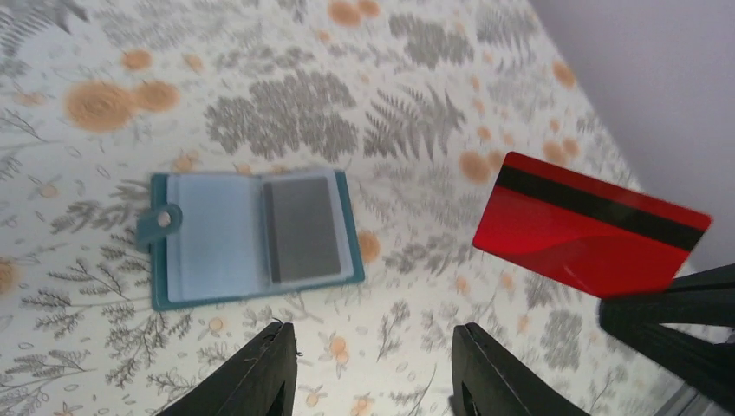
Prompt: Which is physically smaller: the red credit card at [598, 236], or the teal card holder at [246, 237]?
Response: red credit card

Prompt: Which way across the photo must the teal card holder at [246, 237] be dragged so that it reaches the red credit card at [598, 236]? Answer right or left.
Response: right

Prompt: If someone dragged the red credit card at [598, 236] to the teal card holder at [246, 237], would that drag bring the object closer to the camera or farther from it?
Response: farther

